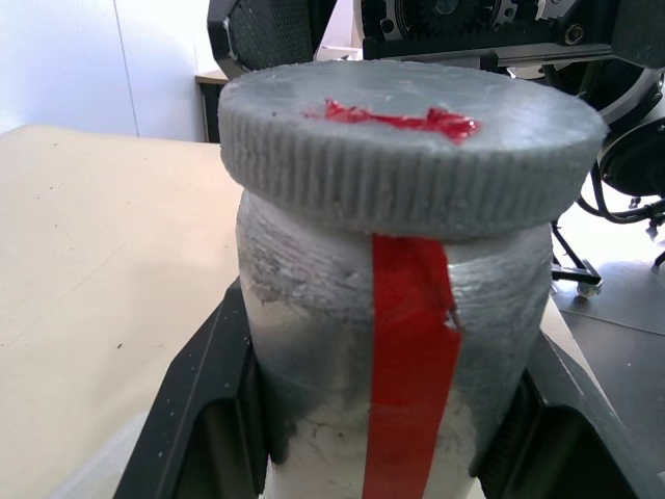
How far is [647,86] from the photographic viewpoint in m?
0.234

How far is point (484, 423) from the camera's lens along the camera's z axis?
0.061 metres

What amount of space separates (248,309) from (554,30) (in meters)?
0.107

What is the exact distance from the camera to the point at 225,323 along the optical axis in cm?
7.0

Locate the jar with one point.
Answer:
[395, 344]

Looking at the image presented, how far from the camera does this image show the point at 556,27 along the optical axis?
106mm

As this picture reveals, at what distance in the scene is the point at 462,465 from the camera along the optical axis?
6.4 cm

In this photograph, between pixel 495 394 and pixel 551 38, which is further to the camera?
pixel 551 38

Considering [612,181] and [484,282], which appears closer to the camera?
[484,282]

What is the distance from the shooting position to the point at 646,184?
28.1cm

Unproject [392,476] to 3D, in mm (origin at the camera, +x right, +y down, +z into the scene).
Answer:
(9, 34, 61)

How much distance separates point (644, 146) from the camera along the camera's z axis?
26.3cm

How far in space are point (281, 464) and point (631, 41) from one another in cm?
10.8

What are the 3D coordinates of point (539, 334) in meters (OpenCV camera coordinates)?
(0.035, 0.014, 0.070)

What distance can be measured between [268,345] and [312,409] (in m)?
0.011

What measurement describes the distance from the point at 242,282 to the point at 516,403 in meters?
0.045

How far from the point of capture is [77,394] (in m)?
0.253

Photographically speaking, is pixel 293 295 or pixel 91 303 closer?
pixel 293 295
